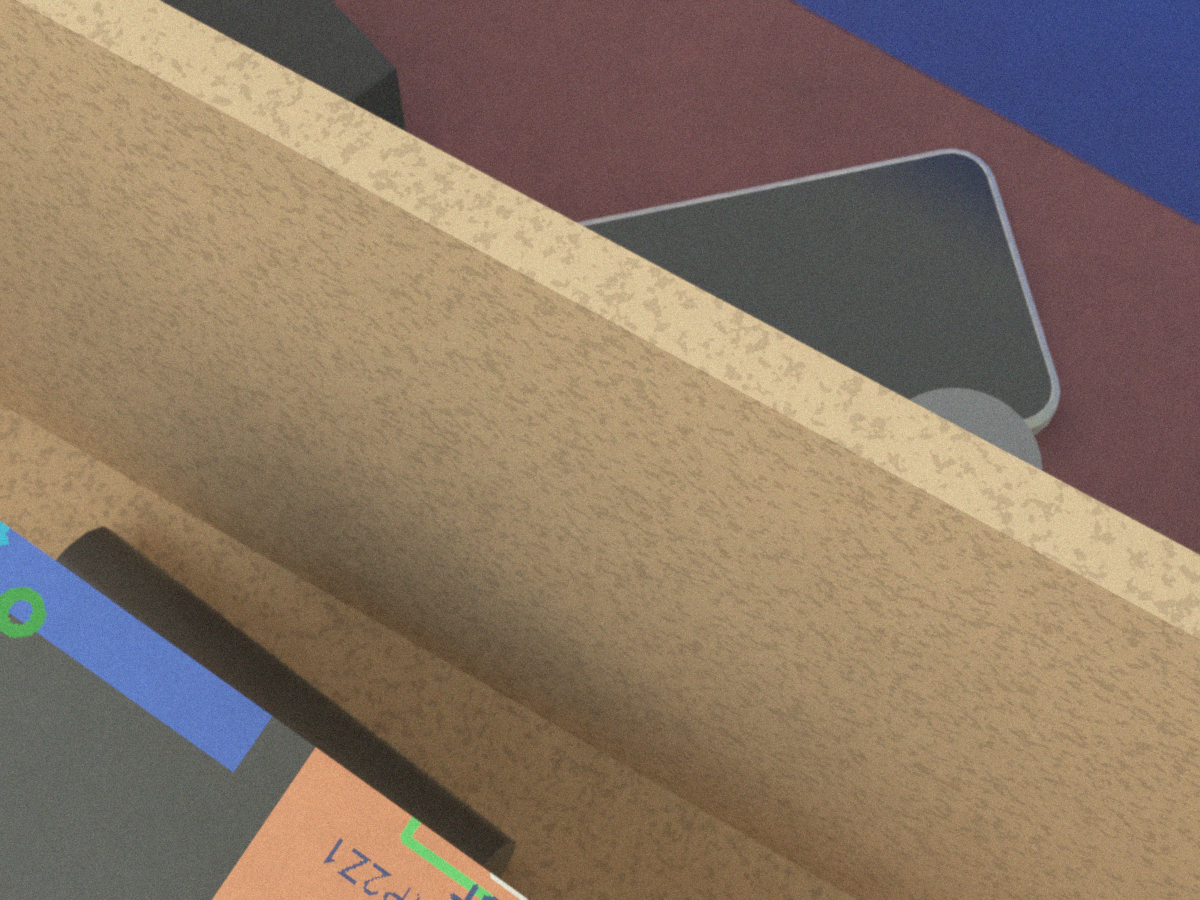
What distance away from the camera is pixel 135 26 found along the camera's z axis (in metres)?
0.373

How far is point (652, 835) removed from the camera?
1.802 ft

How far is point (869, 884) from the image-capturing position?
0.528m

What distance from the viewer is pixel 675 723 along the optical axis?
1.660ft

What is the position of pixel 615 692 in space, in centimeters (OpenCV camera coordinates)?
(0.3, 4.7, 51.1)

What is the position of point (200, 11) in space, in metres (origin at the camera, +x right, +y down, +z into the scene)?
(-0.087, -0.095, 0.571)

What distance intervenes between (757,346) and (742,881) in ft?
0.716

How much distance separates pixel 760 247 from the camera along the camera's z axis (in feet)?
1.950

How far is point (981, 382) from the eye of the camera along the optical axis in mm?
581

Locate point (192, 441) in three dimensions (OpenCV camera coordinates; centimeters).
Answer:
(-8.1, -0.2, 52.5)

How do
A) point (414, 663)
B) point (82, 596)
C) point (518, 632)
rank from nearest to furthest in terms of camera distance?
point (82, 596)
point (518, 632)
point (414, 663)

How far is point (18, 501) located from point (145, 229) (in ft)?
0.543

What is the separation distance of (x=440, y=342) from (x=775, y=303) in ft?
0.662

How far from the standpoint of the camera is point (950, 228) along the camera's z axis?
1.955ft

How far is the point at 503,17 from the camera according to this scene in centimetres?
62.8

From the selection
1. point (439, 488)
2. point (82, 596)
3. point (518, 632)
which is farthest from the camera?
point (518, 632)

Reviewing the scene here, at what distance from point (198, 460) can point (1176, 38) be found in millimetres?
512

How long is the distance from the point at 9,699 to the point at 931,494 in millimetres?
142

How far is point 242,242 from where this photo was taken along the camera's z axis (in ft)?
1.341

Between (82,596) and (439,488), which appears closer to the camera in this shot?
(82,596)

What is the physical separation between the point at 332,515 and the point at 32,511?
0.096 meters
